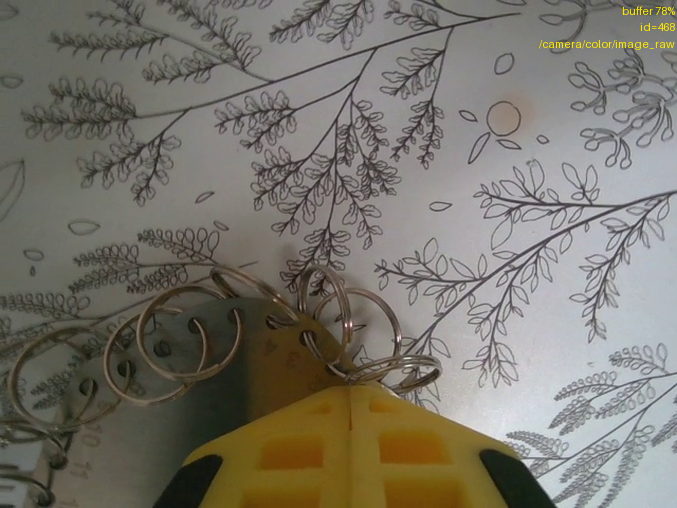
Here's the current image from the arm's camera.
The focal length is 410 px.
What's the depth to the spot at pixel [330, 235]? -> Around 103 mm.
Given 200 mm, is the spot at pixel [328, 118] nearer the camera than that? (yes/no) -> Yes.
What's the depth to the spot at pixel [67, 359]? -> Around 99 mm.
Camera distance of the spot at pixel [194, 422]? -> Around 100 mm.
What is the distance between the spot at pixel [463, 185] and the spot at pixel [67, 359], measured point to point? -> Around 107 mm.
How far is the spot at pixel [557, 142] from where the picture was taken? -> Around 107 mm.
